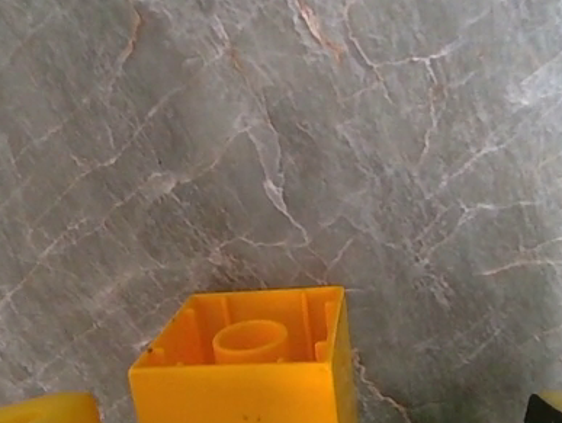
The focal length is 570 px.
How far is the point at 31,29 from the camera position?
4.35 inches

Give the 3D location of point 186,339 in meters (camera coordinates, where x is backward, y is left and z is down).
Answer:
(-0.105, 0.017, 0.024)

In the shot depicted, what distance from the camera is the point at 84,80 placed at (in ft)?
0.364

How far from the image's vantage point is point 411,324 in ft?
0.363

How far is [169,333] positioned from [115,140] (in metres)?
0.040

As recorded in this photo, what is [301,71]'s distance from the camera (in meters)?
0.103

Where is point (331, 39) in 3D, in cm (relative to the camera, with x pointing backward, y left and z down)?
(-10.1, -0.9, -3.0)

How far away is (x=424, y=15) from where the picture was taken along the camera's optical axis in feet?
0.318

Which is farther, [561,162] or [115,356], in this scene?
[115,356]

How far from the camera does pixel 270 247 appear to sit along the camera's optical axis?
0.369 ft

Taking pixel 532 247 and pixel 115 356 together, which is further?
pixel 115 356

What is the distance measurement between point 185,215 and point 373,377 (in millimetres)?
50

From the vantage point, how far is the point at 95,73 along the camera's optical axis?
11.0 centimetres

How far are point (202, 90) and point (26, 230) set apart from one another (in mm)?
49

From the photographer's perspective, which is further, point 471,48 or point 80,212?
point 80,212

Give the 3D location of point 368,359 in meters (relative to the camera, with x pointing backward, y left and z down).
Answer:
(-0.114, -0.018, 0.030)

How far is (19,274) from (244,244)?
0.051m

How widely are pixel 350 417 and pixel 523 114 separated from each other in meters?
0.062

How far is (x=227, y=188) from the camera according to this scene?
0.364 feet

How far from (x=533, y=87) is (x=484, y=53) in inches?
0.41

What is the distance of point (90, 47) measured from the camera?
0.358 feet
